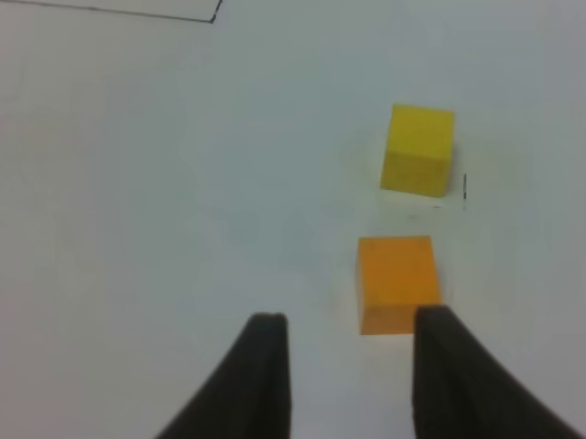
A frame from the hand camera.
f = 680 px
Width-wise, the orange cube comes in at 42 mm.
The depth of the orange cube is 360 mm.
